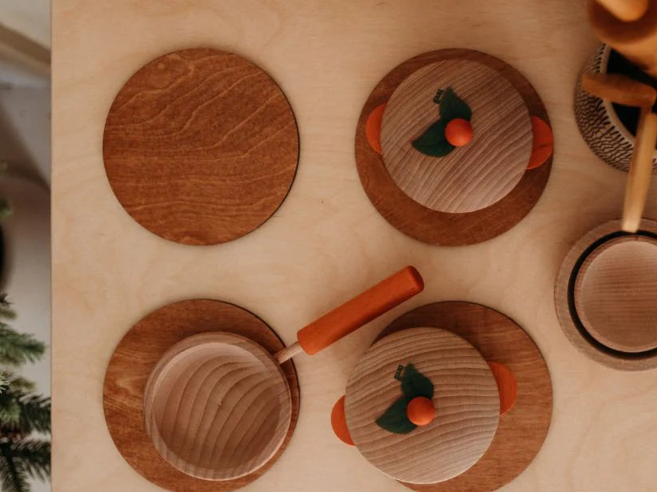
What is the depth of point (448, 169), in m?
0.578
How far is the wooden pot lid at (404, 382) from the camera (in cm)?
58.4
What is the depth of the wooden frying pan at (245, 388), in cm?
63.0
